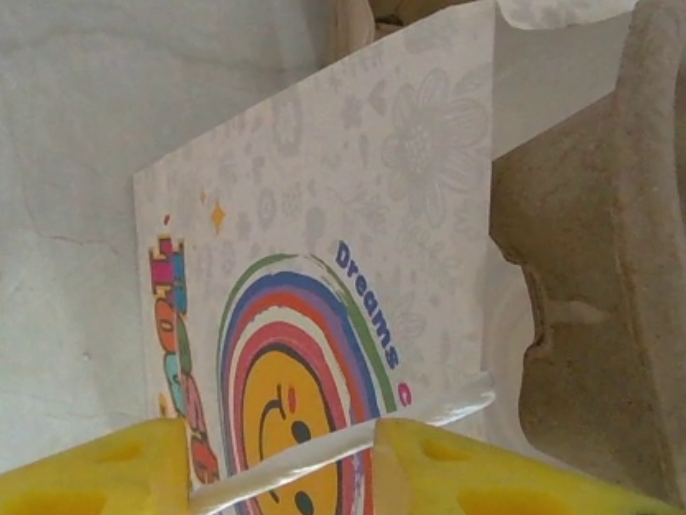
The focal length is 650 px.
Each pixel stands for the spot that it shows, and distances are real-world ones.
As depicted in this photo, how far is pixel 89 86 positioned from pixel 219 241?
164mm

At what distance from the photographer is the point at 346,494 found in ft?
0.556

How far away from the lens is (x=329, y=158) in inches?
6.51

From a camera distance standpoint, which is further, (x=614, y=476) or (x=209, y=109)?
(x=209, y=109)

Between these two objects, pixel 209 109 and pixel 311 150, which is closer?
pixel 311 150

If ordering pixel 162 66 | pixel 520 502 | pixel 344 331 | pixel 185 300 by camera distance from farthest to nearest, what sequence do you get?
1. pixel 162 66
2. pixel 185 300
3. pixel 344 331
4. pixel 520 502

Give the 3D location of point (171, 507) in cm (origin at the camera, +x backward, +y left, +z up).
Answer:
(-8.0, 2.1, -3.1)

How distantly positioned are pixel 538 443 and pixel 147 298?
240 mm

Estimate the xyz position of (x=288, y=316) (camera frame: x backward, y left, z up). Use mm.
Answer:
(-189, 16, -17)

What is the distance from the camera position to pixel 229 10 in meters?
0.378

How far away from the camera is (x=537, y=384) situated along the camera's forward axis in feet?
0.439

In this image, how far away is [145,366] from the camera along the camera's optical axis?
13.69 inches

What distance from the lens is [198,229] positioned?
0.827 ft

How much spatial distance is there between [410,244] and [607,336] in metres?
0.041

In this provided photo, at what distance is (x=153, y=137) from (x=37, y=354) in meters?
0.132

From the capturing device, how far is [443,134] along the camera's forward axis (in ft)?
0.422

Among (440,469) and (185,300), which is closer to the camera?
(440,469)

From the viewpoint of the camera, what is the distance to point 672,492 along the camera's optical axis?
96mm

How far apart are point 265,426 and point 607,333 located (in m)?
0.120

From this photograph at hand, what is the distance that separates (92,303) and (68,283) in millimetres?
17

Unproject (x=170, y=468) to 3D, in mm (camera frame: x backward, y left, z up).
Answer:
(-78, 21, -25)

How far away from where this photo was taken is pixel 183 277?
271mm

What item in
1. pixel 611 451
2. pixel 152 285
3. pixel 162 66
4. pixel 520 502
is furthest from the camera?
pixel 162 66
